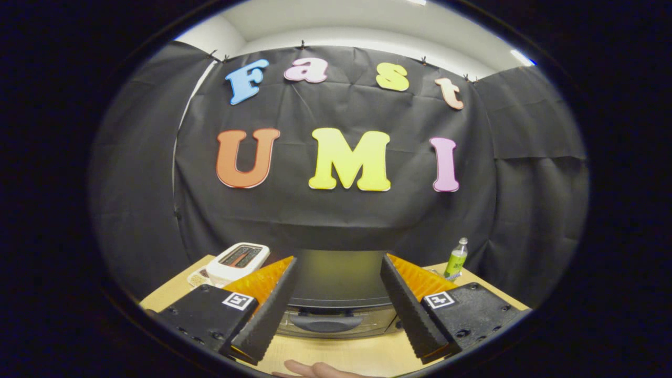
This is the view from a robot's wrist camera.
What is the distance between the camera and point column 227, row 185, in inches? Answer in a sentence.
Looking through the camera, point column 227, row 185 is about 24.8 inches away.
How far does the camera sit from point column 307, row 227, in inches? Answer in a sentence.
From where the picture was taken, point column 307, row 227 is about 26.1 inches away.
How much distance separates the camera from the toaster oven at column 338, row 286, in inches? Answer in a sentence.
From the viewpoint of this photo, the toaster oven at column 338, row 286 is 10.6 inches away.
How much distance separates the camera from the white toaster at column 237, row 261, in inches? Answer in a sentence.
The white toaster at column 237, row 261 has a depth from the camera of 13.8 inches.
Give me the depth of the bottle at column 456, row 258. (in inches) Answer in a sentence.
The bottle at column 456, row 258 sits 16.5 inches from the camera.
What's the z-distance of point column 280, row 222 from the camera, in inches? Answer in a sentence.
From the lens, point column 280, row 222 is about 25.8 inches away.
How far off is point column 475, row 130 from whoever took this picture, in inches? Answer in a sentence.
From the viewpoint of this photo, point column 475, row 130 is 27.9 inches away.
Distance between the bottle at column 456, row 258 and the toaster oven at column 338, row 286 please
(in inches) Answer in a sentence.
Taking depth into account, the bottle at column 456, row 258 and the toaster oven at column 338, row 286 are 16.0 inches apart.
